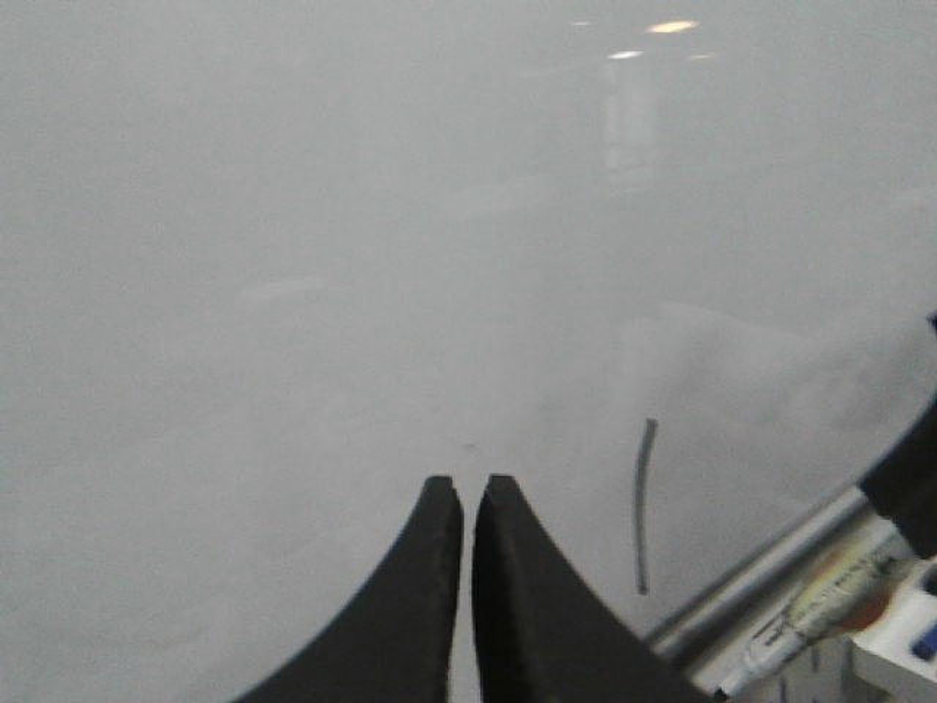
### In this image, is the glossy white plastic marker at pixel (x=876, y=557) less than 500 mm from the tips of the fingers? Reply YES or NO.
YES.

